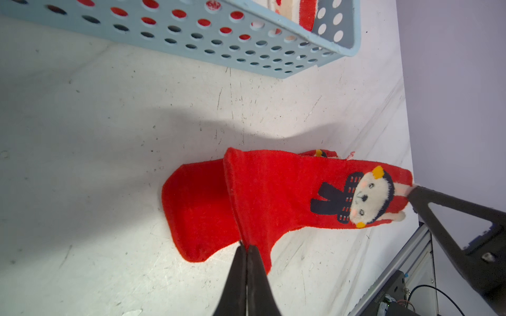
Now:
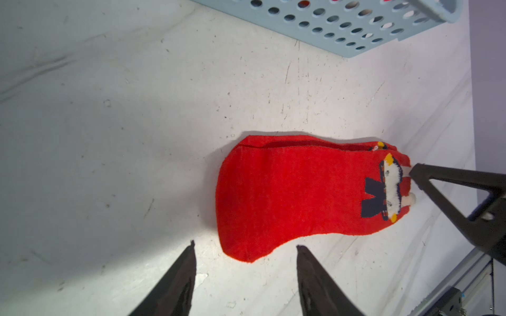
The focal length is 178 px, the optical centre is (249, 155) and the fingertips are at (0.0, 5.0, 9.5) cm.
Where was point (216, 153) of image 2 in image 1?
[144, 188]
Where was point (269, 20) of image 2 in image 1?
[191, 53]
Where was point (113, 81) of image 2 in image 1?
[11, 129]
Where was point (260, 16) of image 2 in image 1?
[181, 50]
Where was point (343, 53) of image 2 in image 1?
[276, 76]
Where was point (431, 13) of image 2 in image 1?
[330, 50]
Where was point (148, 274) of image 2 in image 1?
out of view
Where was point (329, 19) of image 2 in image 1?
[247, 52]
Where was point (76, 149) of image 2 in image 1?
out of view
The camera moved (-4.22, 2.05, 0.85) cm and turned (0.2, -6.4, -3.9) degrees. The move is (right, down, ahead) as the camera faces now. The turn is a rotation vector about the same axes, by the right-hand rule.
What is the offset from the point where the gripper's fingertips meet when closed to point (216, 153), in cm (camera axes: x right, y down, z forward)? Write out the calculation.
In image 1: (144, 188)
Lens distortion: small
Without the rotation = (144, 188) rotated by (-0.2, 6.4, 3.9) degrees = (167, 181)
Disparity in x = 167 − 216 = -49 px
Pixels from centre = 167 − 249 = -82 px
Depth = (focal length × move right − pixels from centre × move ahead) ÷ disparity = (178 × (-4.22) − (-82) × 0.85) ÷ (-49) = (-751.16 − (-69.7)) ÷ (-49) = -681.46 ÷ (-49) = 13.9 cm
Right of the camera = (x − centre x) × depth ÷ focal length = (216 − 249) × 13.9 ÷ 178 = -2.6 cm
Down from the camera = (y − centre y) × depth ÷ focal length = (153 − 155) × 13.9 ÷ 178 = -0.2 cm
From the fingertips = (right, down, depth) − fingertips = (-2.6, -0.2, 13.9) − (0.0, 5.0, 9.5) = (-2.6, -5.2, 4.4) cm
Between the fingers? no
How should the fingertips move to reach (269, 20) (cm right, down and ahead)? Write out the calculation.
In image 1: (191, 53)
Lens distortion: small
Without the rotation = (191, 53) rotated by (-0.2, 6.4, 3.9) degrees = (219, 54)
Disparity in x = 219 − 269 = -50 px
Pixels from centre = 219 − 249 = -30 px
Depth = (focal length × move right − pixels from centre × move ahead) ÷ disparity = (178 × (-4.22) − (-30) × 0.85) ÷ (-50) = (-751.16 − (-25.5)) ÷ (-50) = -725.66 ÷ (-50) = 14.5 cm
Right of the camera ≈ 1.7 cm
Down from the camera ≈ -10.3 cm
From the fingertips = (right, down, depth) − fingertips = (1.7, -10.3, 14.5) − (0.0, 5.0, 9.5) = (1.7, -15.3, 5.0) cm
Between the fingers? no
